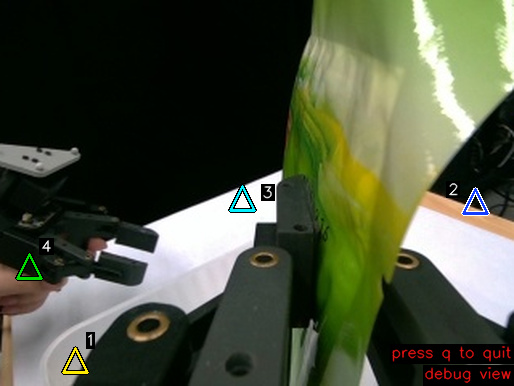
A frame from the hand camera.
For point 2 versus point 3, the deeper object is point 2.
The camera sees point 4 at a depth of 291 millimeters.
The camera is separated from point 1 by 256 millimeters.
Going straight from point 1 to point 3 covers 363 millimeters.
